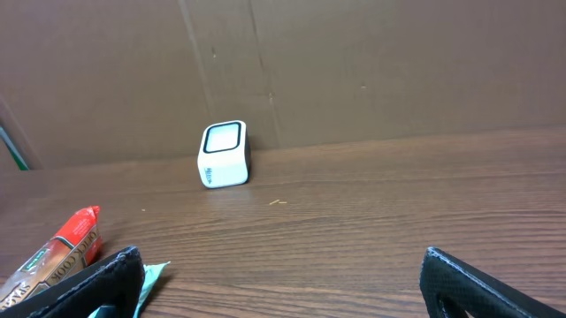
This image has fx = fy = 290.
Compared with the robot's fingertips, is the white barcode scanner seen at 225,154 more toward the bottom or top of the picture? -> Top.
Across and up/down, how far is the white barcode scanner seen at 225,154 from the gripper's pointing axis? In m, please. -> 0.104 m to the left and 0.140 m down.
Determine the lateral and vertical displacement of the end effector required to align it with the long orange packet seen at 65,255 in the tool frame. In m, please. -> 0.270 m to the left and 0.188 m down.
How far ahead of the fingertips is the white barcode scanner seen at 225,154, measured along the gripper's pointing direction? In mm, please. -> Around 406 mm.
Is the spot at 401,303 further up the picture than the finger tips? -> No.
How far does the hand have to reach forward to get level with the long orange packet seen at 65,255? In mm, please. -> Around 198 mm.
